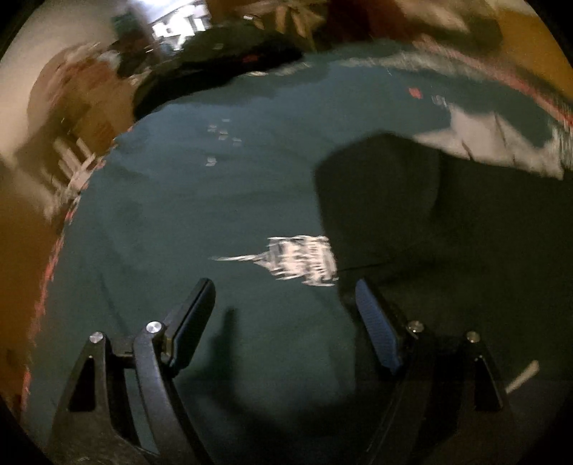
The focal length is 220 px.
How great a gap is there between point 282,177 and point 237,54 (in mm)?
559

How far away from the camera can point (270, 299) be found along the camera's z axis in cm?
12.7

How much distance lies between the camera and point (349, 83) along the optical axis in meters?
0.34

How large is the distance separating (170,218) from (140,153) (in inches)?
8.10

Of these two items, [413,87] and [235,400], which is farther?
[413,87]

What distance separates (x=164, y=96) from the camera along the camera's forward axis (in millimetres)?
560

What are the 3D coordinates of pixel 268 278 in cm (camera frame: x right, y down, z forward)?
(-0.9, 3.1, 13.8)

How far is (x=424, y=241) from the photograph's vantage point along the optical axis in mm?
120

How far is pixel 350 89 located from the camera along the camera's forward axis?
0.32 m

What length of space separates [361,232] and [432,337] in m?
0.09

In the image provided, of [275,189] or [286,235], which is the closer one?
[286,235]

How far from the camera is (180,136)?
293mm

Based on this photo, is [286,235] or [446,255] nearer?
[446,255]

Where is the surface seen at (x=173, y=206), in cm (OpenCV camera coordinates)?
(-10.4, -2.3, 19.2)

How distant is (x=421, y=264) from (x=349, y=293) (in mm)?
48

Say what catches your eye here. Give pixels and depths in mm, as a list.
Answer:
- teal bedspread [214,200]: 190 mm
- large dark garment [447,222]: 122 mm

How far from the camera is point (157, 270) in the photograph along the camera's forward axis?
0.488 ft

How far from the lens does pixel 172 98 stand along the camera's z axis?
56.6 centimetres
